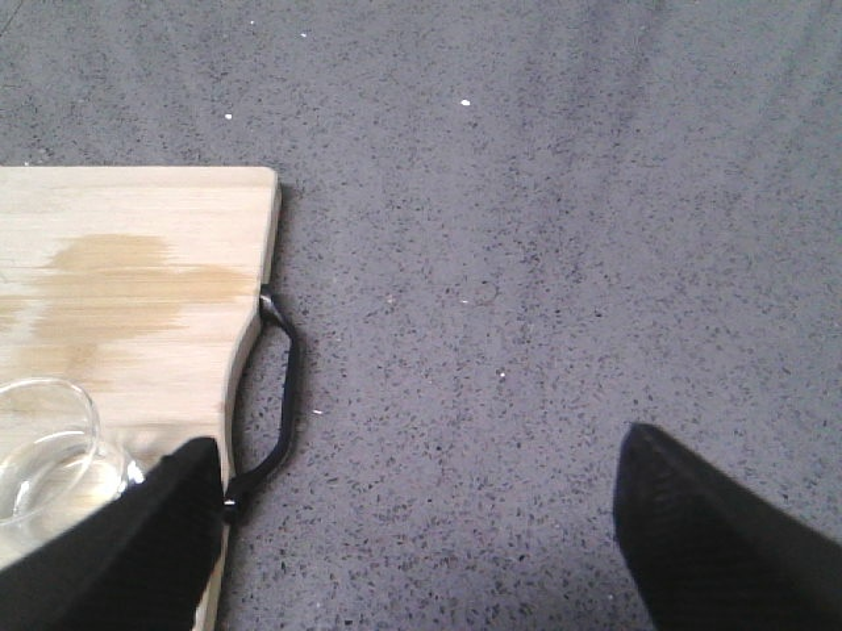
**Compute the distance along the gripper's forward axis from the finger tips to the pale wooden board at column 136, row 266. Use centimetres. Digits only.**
20

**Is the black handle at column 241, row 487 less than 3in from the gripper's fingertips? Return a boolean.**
False

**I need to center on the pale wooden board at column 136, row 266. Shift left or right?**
left

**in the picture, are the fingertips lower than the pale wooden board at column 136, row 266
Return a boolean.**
True

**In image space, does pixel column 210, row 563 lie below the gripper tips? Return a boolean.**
True

